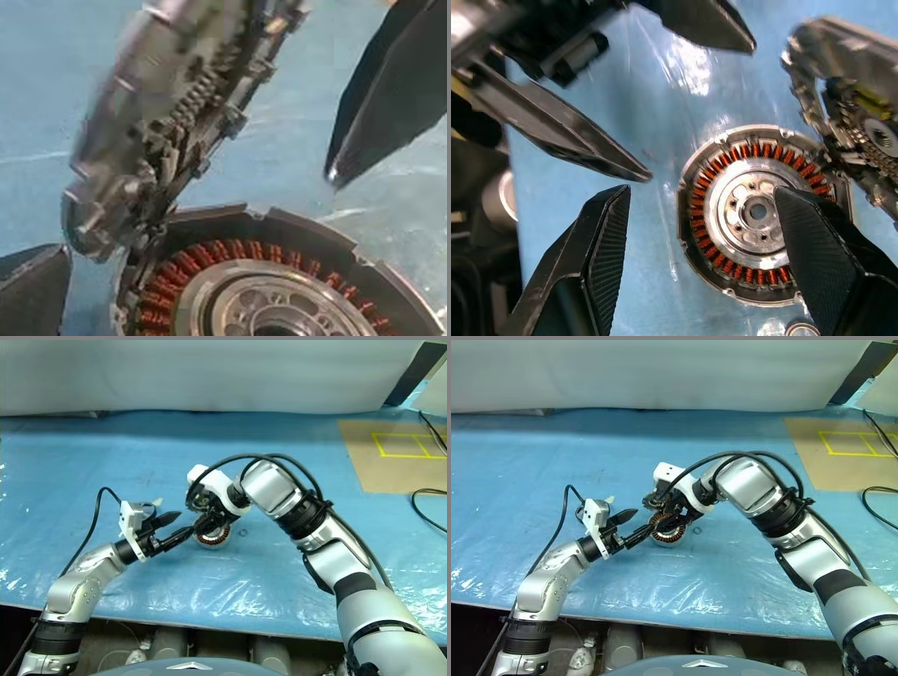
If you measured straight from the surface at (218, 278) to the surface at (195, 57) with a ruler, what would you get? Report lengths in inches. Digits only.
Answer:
2.4
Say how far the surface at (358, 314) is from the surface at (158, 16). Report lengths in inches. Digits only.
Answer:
4.4
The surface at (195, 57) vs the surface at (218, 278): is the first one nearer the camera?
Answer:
Yes
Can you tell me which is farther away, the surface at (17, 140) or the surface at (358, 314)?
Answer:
surface at (17, 140)
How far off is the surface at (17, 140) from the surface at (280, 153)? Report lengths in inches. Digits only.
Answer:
4.5
